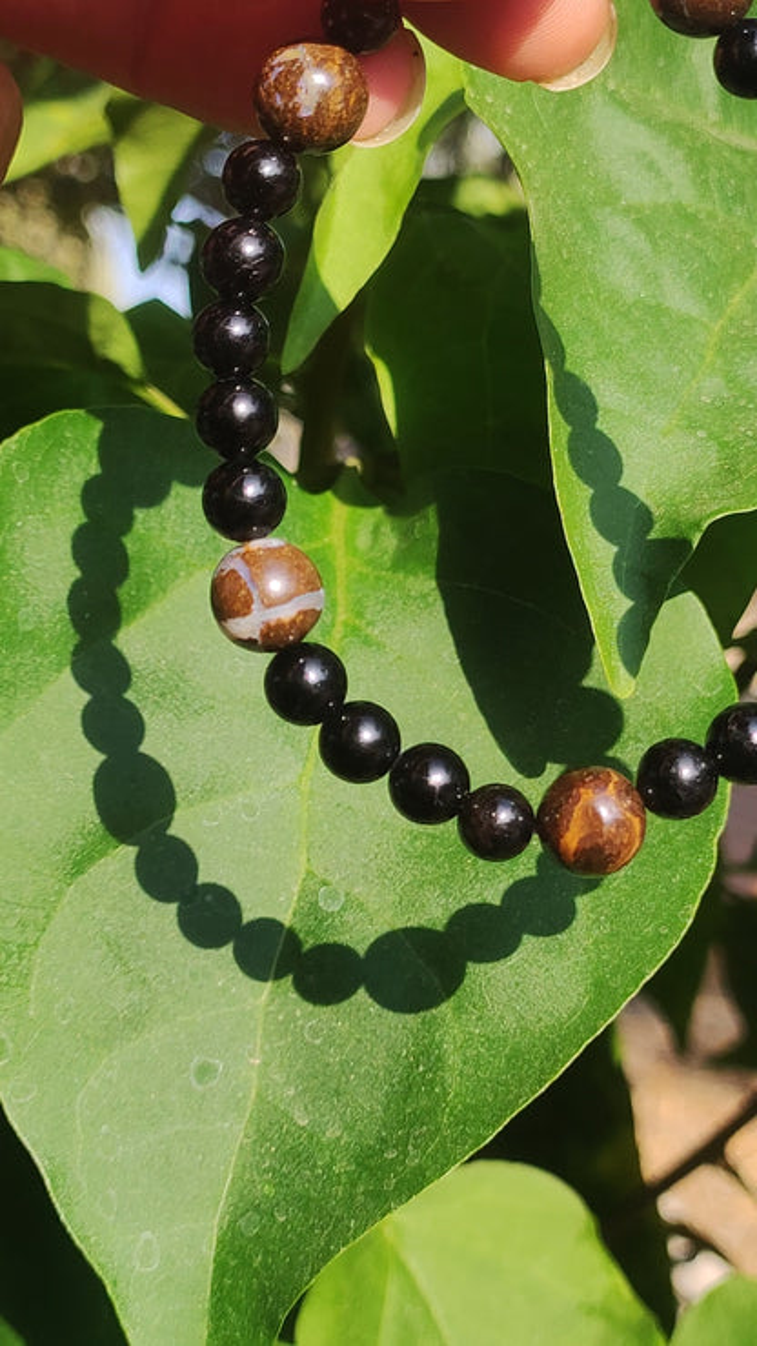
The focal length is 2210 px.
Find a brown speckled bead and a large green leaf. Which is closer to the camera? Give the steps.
Brown speckled bead: at (266, 593), depth ~ 16.5 cm
Large green leaf: at (479, 1272), depth ~ 20.3 cm
Depths: 16.5 < 20.3
Closer to the camera: brown speckled bead
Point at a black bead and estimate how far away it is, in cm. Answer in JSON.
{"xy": [244, 499], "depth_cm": 16.8}
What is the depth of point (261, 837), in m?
0.173
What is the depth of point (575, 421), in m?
0.163
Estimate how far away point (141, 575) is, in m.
0.178
